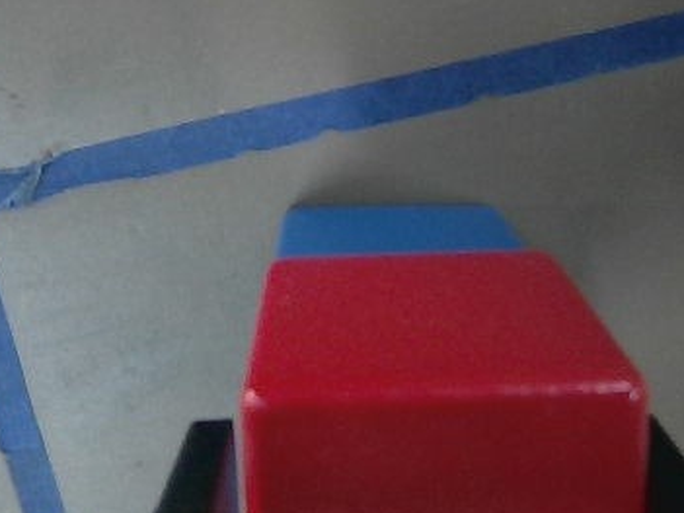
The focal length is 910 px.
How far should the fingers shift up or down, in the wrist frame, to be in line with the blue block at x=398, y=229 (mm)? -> up by 34 mm
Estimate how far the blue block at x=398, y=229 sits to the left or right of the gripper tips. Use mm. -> left by 2 mm
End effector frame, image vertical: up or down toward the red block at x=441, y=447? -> up
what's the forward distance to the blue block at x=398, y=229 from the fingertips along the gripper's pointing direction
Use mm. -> ~34 mm
